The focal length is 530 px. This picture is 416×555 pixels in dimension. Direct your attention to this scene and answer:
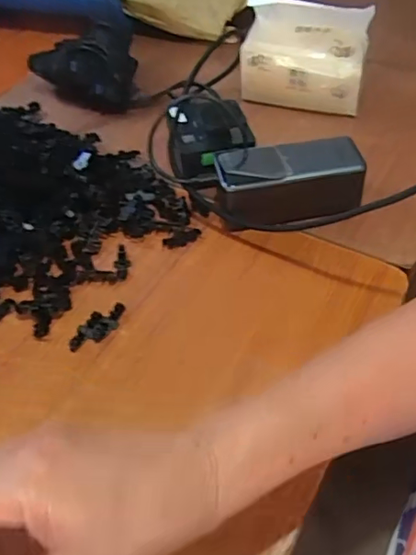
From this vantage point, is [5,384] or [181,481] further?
[5,384]

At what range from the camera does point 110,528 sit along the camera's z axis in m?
0.234

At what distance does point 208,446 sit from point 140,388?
141mm

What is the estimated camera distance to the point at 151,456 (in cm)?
25.1

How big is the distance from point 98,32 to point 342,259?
358 millimetres

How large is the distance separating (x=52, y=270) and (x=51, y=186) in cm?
8.1

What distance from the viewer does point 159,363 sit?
403 millimetres

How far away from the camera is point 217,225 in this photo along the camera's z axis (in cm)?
48.4

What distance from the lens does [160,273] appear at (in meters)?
0.456

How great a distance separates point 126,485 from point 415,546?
0.252 meters

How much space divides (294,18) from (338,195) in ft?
0.767

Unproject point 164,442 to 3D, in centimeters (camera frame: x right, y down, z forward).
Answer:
(-1.8, 7.8, 26.0)

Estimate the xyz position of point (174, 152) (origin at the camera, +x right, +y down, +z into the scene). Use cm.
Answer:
(-2.7, -11.4, 49.2)

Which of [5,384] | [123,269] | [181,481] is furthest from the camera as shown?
[123,269]

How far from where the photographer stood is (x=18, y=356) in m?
0.421

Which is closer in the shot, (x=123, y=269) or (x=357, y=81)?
(x=123, y=269)

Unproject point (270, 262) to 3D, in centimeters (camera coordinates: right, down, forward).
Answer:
(5.6, -1.3, 45.0)

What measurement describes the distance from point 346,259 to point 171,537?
0.903ft

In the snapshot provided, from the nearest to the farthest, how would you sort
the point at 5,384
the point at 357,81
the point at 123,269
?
the point at 5,384 < the point at 123,269 < the point at 357,81

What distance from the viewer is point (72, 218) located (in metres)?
0.484

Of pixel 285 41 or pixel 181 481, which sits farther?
pixel 285 41

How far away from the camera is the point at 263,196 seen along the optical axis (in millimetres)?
452

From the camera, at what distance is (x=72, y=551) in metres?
0.240
